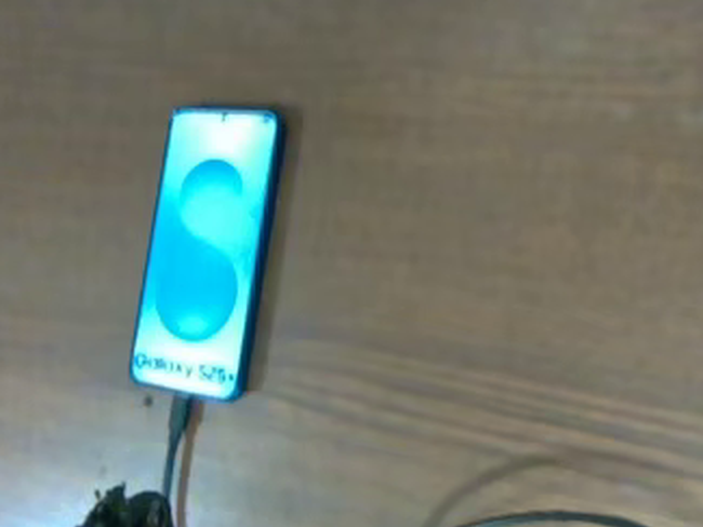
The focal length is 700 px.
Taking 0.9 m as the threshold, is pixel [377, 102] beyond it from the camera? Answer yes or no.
No.
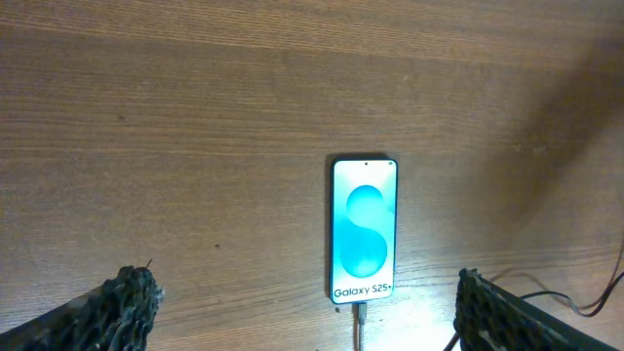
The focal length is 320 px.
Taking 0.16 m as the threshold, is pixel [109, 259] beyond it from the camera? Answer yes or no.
Yes.
